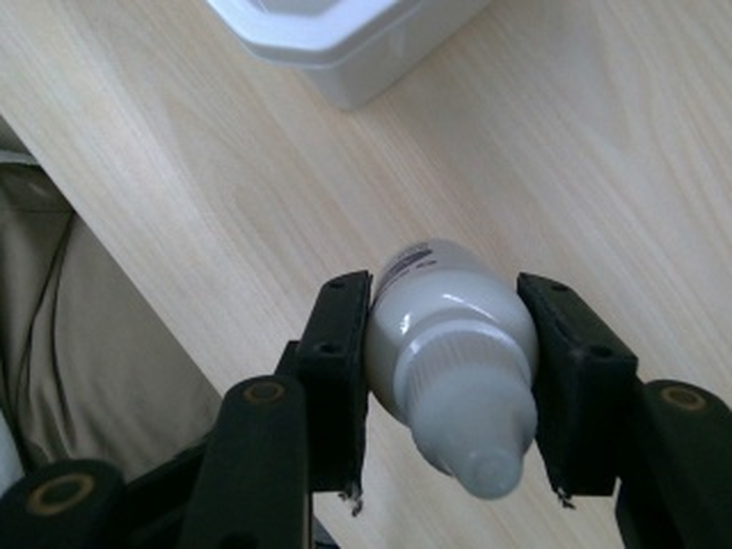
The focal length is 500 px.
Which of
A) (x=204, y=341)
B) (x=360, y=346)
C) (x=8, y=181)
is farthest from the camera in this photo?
(x=8, y=181)

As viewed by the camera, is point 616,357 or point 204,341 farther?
point 204,341

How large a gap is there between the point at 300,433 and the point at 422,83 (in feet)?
0.683

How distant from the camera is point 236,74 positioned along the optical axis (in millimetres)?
238

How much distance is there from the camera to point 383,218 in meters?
0.245

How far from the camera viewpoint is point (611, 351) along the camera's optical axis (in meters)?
0.073

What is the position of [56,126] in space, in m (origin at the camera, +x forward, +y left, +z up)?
(0.245, 0.148, 0.071)

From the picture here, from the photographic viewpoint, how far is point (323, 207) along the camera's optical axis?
24.5 centimetres

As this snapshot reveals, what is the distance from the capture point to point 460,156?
0.788 feet

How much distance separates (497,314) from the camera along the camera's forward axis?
0.085 m

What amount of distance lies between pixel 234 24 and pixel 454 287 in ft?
0.252

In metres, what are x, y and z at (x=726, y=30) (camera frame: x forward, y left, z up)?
(0.225, -0.171, 0.116)

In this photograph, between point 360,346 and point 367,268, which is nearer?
point 360,346

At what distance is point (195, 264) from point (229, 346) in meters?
0.045

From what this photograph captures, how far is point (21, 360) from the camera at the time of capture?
34.8 cm

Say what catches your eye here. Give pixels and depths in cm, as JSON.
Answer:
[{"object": "small white bottle", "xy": [447, 328], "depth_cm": 8.0}]

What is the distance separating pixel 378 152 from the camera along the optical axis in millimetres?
241

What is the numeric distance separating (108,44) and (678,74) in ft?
0.890
